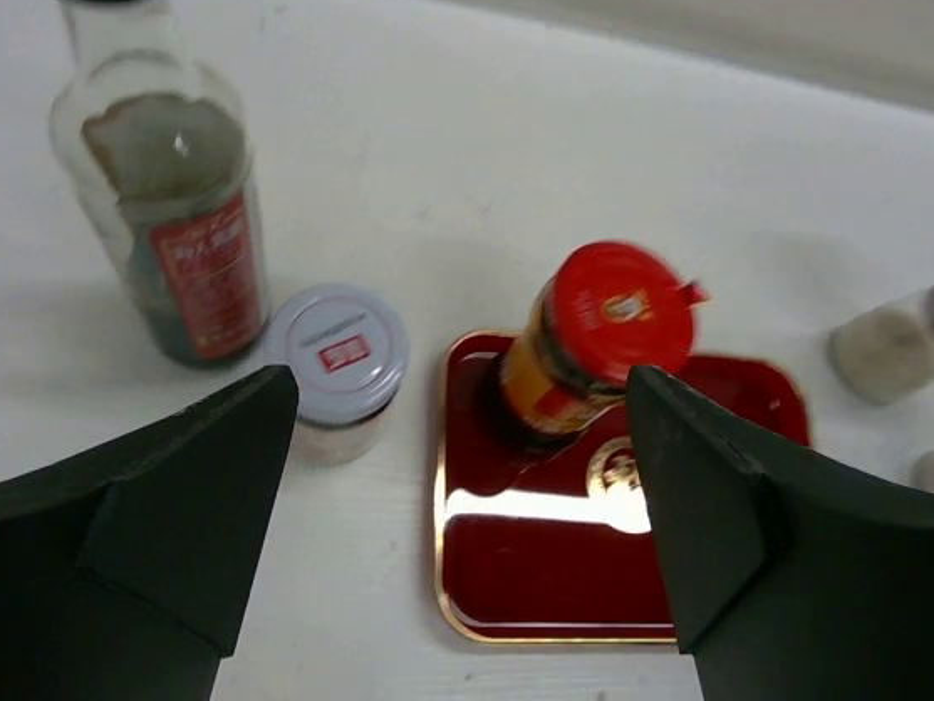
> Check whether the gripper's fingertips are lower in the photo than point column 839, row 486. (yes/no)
No
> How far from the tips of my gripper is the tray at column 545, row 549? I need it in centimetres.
Approximately 23.9 cm
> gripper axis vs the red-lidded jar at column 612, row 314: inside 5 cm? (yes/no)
No
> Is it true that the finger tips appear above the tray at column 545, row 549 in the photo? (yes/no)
Yes
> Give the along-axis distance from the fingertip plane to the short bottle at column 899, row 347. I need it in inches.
Approximately 6.4 in
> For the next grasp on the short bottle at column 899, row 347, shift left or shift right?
Right
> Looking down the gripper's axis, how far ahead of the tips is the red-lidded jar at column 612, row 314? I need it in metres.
Approximately 0.087 m
